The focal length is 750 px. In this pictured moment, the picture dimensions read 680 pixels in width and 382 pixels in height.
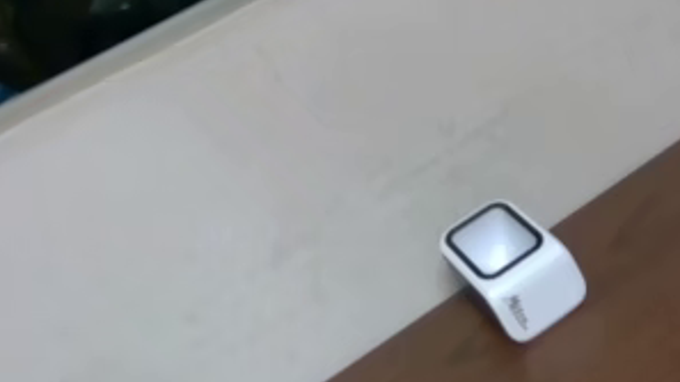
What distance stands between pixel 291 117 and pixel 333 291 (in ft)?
0.58

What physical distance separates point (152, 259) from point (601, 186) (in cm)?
46.8

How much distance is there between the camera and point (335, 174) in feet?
2.38

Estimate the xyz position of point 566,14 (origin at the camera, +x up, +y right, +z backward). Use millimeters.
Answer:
(183, 234, -745)

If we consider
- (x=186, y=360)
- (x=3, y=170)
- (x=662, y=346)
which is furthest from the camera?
(x=186, y=360)

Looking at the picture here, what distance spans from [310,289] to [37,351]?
0.786 feet

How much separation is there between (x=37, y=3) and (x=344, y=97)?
0.28m

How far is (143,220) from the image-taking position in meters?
0.70

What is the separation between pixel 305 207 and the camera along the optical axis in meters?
0.72

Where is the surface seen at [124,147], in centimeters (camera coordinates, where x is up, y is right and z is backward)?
(3.7, -17.9, -68.0)

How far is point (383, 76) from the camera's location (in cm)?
71.6

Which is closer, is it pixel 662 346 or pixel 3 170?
pixel 662 346

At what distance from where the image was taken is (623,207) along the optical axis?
2.481ft

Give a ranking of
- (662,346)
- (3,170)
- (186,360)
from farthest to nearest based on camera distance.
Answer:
(186,360) → (3,170) → (662,346)

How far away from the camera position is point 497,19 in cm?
72.9

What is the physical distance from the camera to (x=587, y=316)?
0.63 metres

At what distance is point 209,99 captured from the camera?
68.6cm

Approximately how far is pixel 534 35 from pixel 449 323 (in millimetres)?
305

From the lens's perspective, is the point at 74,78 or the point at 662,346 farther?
the point at 74,78

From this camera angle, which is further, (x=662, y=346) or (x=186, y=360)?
(x=186, y=360)

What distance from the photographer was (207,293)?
0.72 metres

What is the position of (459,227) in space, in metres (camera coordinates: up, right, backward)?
(-0.036, 0.116, -0.714)

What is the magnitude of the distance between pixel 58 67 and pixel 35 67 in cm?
1.8
